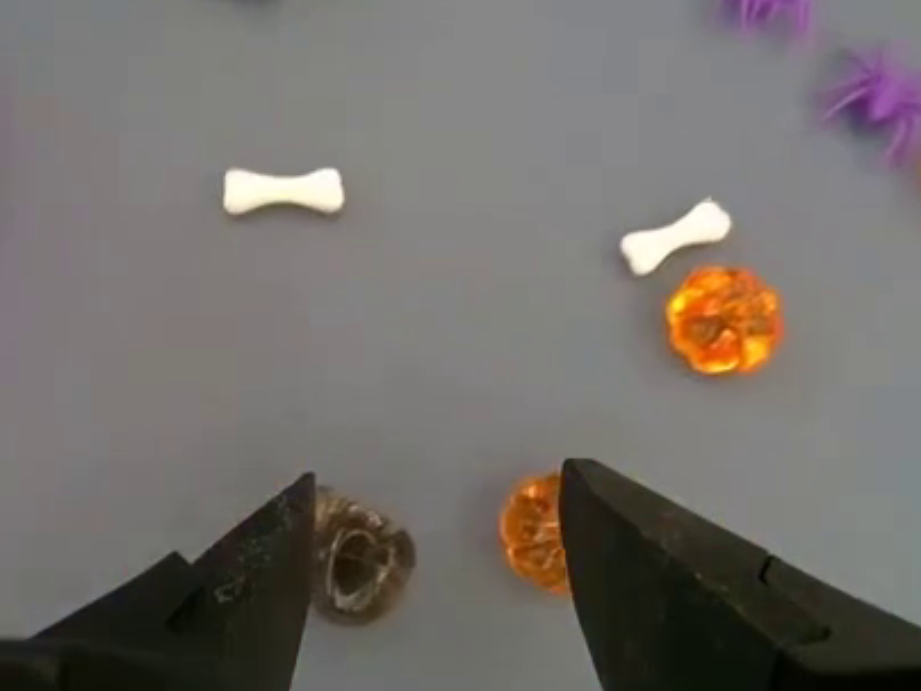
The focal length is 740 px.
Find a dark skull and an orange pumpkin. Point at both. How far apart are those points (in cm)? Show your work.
Dark skull: pixel (363, 564), depth ≈ 13.6 cm
Orange pumpkin: pixel (534, 534), depth ≈ 14.4 cm
Gap in the image plane ≈ 3.4 cm
Depth gap = 14.4 - 13.6 = 0.8 cm
Total distance = √(gap in the image plane² + depth gap²) = √(3.4² + 0.8²) = 3.5 cm
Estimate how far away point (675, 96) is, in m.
0.17
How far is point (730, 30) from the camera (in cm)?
18.1
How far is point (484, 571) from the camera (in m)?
0.14
